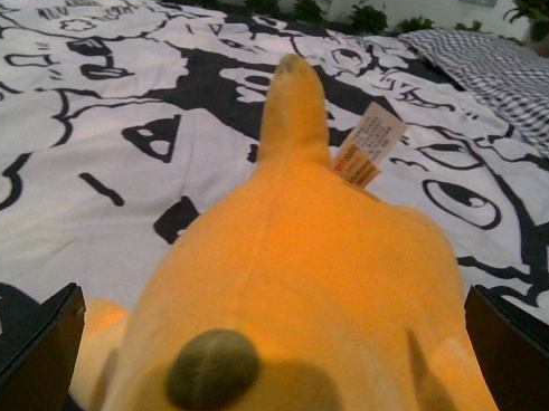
### Robot, is the small paper tag at (368,149) under 0.3 m from your finger tips?
yes

